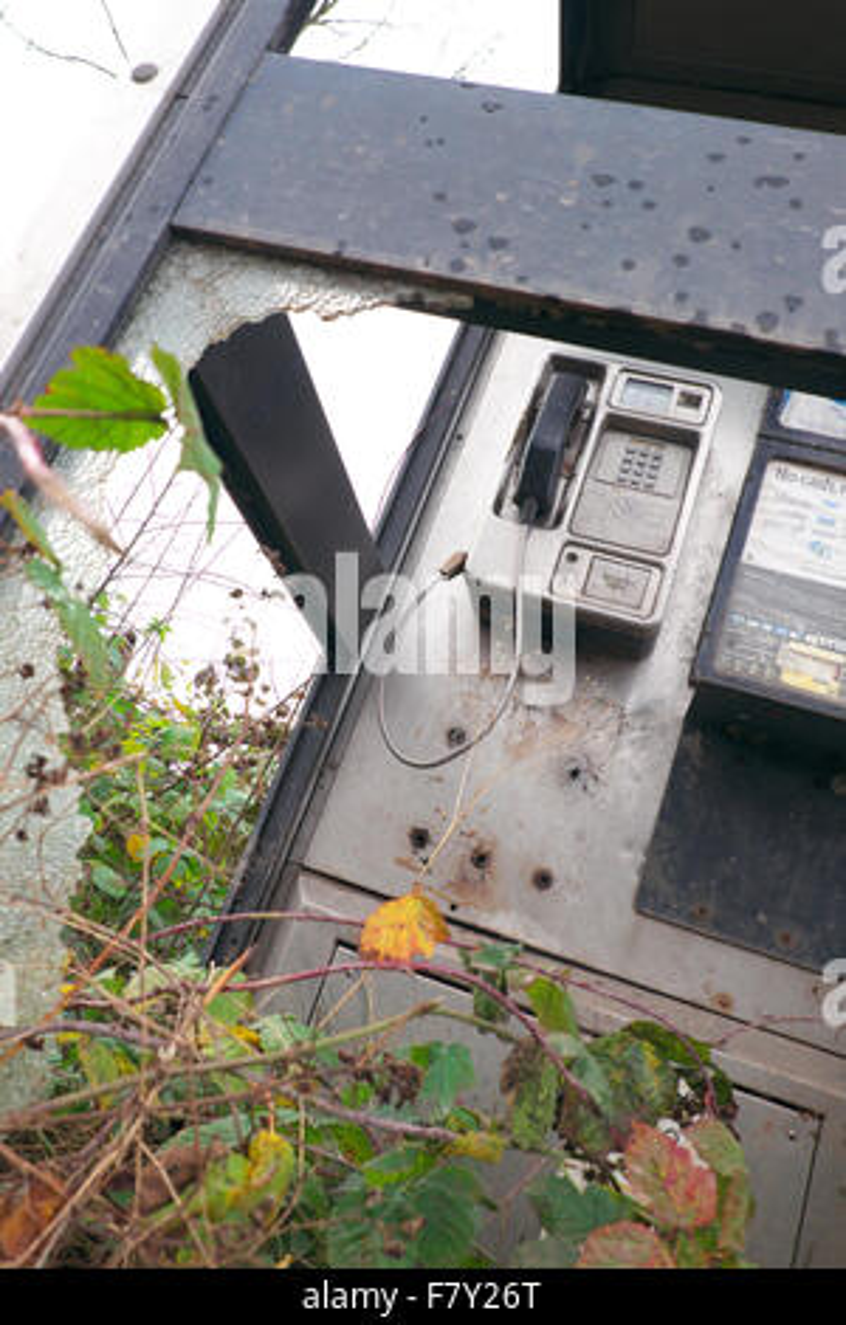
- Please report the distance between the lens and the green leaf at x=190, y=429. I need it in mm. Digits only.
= 518
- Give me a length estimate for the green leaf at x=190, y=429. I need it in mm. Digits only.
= 80
